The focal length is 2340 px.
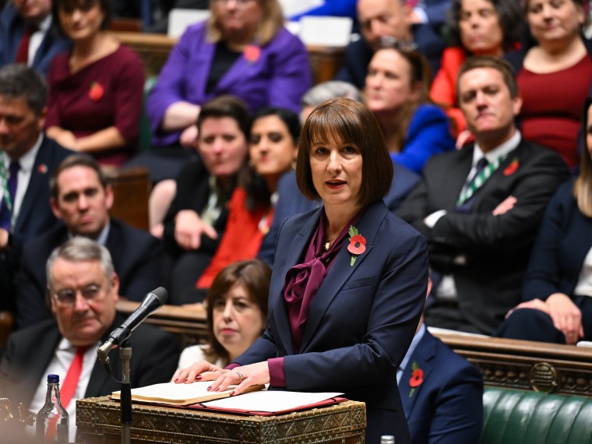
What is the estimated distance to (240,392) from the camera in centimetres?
460

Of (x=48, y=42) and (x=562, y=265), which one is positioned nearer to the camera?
(x=562, y=265)

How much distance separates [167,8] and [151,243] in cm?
506

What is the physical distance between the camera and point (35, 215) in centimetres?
1020

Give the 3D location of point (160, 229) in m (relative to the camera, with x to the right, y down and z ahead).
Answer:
(-0.63, 0.03, 10.86)

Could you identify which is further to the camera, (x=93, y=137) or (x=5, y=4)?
(x=5, y=4)

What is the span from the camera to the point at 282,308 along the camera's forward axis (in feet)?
16.1

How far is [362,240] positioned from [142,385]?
291 centimetres

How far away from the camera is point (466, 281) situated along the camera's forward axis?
870cm

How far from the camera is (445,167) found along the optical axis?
9.35 meters

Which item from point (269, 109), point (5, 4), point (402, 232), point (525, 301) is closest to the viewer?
point (402, 232)

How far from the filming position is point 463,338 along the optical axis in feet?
24.9

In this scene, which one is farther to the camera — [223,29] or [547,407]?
[223,29]

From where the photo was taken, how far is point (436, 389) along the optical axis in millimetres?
6772

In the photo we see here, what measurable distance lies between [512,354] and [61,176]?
2.88m

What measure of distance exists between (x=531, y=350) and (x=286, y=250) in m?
2.38

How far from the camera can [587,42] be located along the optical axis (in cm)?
1013

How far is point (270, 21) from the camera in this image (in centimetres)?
1160

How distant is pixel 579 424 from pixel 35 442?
4935mm

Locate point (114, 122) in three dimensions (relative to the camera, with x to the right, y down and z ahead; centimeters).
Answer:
(-93, -51, 1202)

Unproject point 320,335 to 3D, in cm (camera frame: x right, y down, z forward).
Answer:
(5, 23, 477)

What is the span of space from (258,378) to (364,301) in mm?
289

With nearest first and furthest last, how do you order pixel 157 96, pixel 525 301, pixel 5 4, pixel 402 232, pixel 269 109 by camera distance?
pixel 402 232
pixel 525 301
pixel 269 109
pixel 157 96
pixel 5 4
